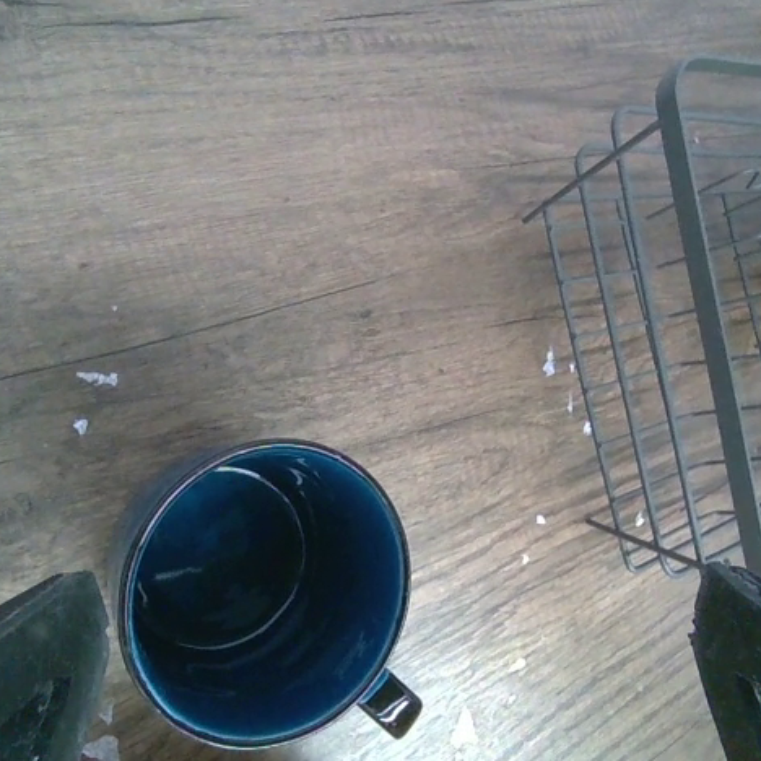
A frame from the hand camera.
**To tow the mug closer to the centre of the photo, which side of it should the rope be tied to, right or left?**
Right

**Which way should the camera pan to bring the mug to the centre of the view, left or right?**
Left

